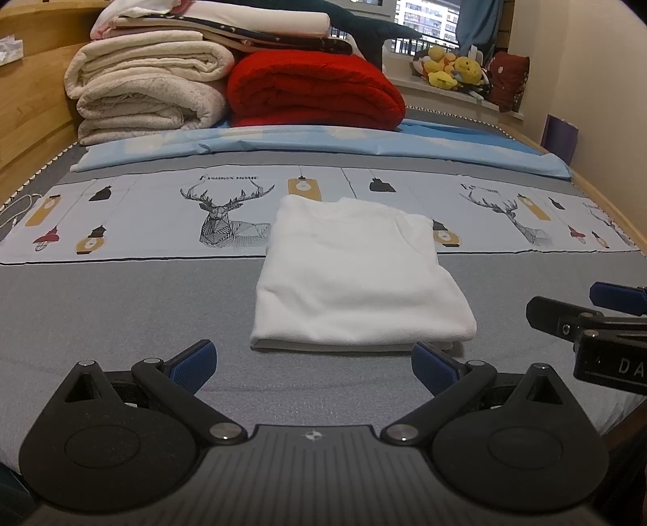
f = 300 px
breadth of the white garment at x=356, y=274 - 22.6 centimetres
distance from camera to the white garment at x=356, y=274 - 34.3 centimetres
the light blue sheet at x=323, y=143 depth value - 75.4 centimetres
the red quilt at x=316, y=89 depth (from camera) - 79.1 centimetres
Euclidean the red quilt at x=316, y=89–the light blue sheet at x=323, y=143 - 21.2 centimetres
